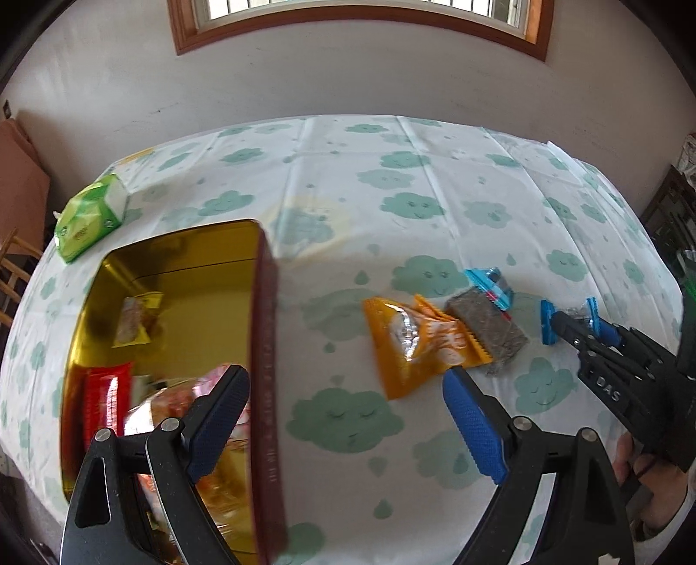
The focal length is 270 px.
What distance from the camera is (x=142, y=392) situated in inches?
5.90

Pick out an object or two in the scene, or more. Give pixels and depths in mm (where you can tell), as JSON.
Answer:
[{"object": "grey bar", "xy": [486, 339], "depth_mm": 157}, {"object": "gold-lined toffee tin", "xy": [173, 257], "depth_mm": 204}, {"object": "orange packet", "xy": [413, 343], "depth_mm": 160}, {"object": "green tissue pack", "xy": [88, 217]}]

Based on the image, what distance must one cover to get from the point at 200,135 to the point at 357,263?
473 millimetres

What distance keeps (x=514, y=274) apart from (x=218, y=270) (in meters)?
0.274

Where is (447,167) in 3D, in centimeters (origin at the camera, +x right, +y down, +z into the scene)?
(13.5, -17.2, 31.2)

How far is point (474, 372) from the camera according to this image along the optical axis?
17.2 centimetres

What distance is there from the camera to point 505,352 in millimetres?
152

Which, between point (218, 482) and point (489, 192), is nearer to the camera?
point (218, 482)

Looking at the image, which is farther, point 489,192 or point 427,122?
point 427,122

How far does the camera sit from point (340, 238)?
24.1 centimetres

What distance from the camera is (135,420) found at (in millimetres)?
116

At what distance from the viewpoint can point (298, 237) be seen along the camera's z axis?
0.794 ft

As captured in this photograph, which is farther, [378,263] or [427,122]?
[427,122]

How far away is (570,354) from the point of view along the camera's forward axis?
0.565ft

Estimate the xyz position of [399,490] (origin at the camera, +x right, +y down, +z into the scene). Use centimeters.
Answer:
(3.3, 12.2, 13.3)

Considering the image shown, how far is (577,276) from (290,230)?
31.5 cm

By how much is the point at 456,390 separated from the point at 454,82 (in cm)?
118.3

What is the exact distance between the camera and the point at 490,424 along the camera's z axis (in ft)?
0.224
